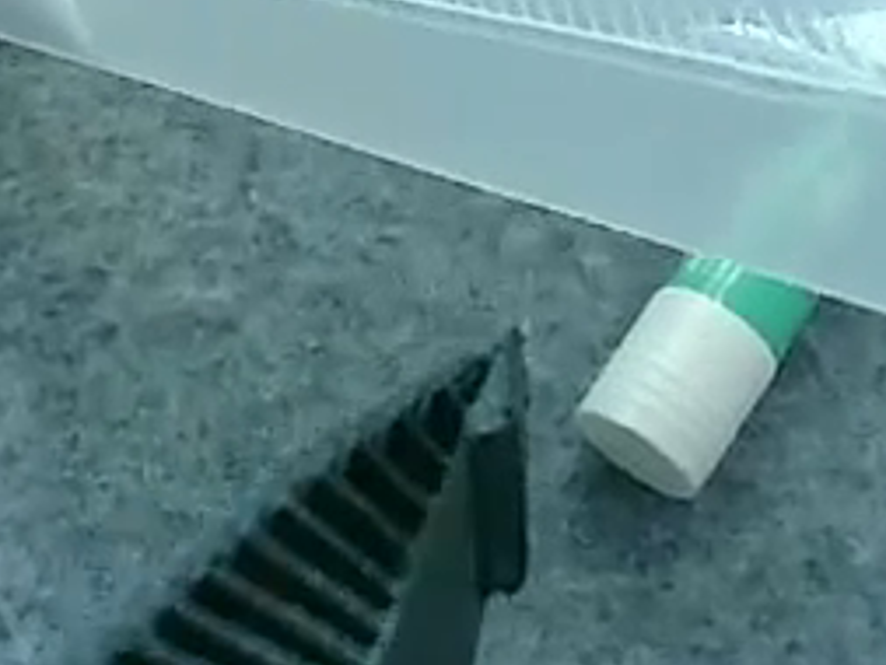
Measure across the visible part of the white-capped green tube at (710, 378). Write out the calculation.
Actual size ≈ 2.0 cm
Opposite edges: (632, 327), (755, 407)
Apparent size = √((755 − 632)² + (407 − 327)²) = 147 px
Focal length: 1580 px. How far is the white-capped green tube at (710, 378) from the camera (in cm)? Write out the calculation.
Depth = focal length × actual size ÷ apparent size = 1580 × 2.0 ÷ 147 = 21.5 cm
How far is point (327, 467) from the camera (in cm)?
11.2
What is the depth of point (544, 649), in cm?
21.0
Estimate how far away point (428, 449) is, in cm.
11.6
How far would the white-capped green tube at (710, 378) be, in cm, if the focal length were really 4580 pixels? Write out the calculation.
Depth = focal length × actual size ÷ apparent size = 4580 × 2.0 ÷ 147 = 62.3 cm
